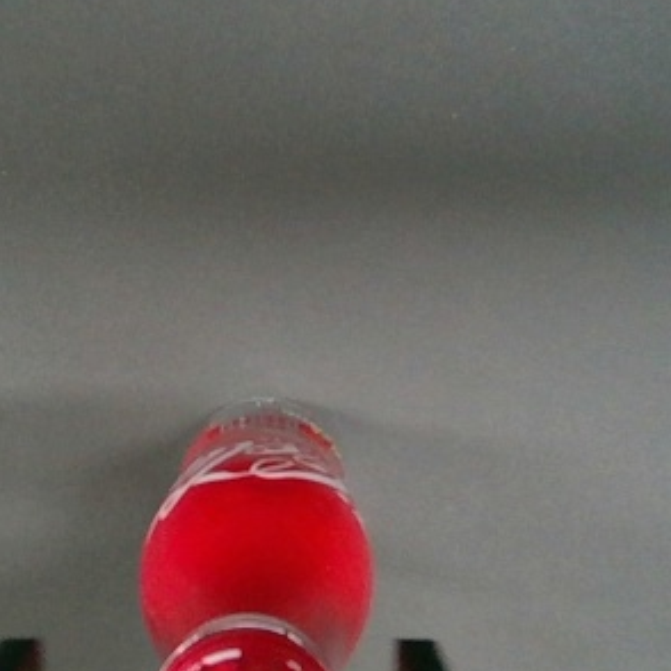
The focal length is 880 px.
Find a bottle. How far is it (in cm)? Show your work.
Pixel: (259, 558)
Endpoints: (147, 626), (364, 626)
Apparent size = 364 - 147 = 217 px
Real size ≈ 4.5 cm
Depth = focal length · real size / apparent size = 880 · 4.5 / 217 = 18.2 cm
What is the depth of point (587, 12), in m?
0.285
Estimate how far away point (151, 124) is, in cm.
28.8
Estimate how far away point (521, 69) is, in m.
0.287
